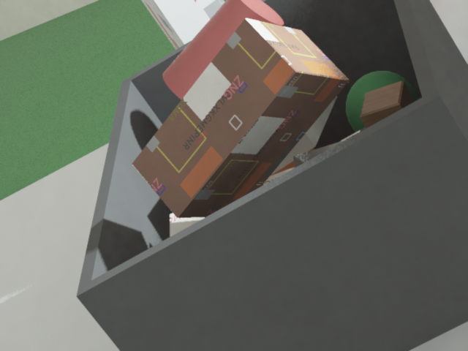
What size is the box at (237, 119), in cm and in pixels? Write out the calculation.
True size ≈ 17.2 cm
Edge pixels: (166, 206), (307, 36)
Size in pixels = √((307 − 166)² + (206 − 36)²) = 221 px
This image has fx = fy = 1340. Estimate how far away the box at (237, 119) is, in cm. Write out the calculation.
Distance = focal length × true size ÷ size in pixels = 1340 × 17.2 ÷ 221 = 104.3 cm
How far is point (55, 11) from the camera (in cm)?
522.7
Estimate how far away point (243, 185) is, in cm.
104.6
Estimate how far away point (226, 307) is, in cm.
97.8
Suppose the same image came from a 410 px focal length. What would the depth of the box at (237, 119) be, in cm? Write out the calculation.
Distance = focal length × true size ÷ size in pixels = 410 × 17.2 ÷ 221 = 31.9 cm
